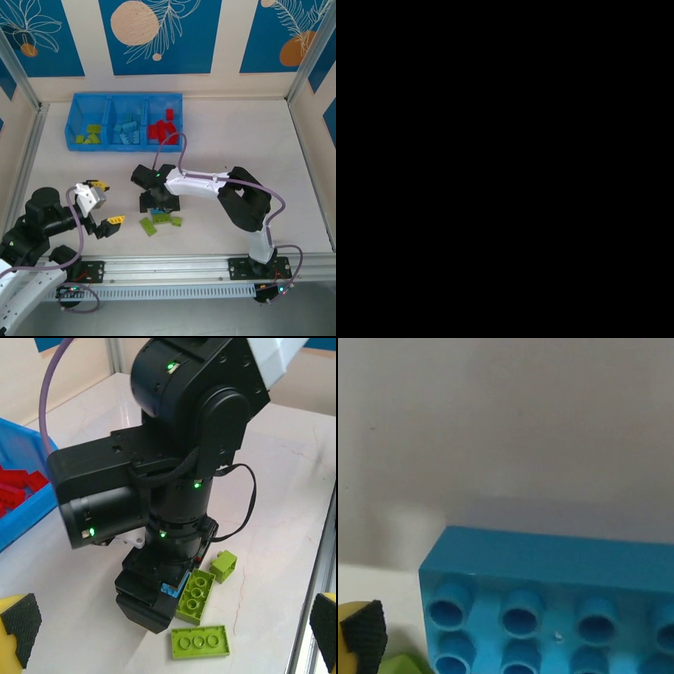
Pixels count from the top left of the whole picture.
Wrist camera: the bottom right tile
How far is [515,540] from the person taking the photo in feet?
0.308

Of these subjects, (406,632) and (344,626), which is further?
(406,632)

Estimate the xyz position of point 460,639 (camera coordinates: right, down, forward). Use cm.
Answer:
(-1.0, 3.1, 9.1)

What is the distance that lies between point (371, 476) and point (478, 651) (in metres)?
0.051

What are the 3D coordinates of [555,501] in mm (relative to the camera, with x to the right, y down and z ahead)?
(12, -1, 92)

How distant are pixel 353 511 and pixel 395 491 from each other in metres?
0.014

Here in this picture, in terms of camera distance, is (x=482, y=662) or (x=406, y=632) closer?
(x=482, y=662)

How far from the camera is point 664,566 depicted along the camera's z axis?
0.083 m

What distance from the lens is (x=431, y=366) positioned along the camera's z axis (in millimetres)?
83

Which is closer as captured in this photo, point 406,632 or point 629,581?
point 629,581

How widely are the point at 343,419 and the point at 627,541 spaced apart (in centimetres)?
7.5

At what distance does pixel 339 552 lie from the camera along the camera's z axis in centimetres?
11.2

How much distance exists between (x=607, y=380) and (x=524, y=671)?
70 millimetres

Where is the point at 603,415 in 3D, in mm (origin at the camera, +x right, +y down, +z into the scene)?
(21, -20, 81)

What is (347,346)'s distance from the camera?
0.085m

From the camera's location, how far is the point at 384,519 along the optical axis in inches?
4.08

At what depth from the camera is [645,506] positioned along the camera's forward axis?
88mm

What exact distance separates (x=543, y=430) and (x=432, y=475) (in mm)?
30

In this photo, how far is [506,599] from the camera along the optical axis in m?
0.083

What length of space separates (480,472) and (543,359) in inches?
1.19

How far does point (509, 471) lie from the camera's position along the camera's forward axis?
0.298 feet
